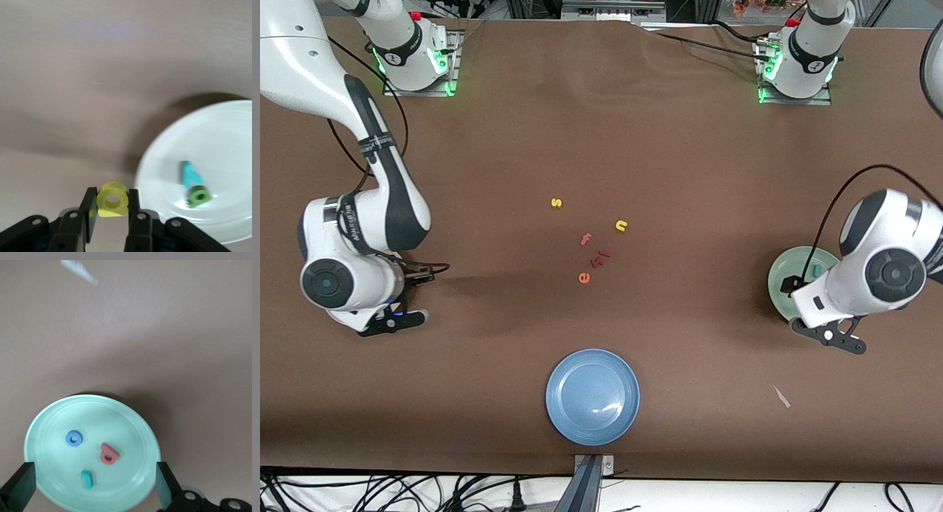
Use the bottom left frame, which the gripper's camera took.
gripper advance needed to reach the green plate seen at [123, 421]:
13 cm
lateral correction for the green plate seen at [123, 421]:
Right
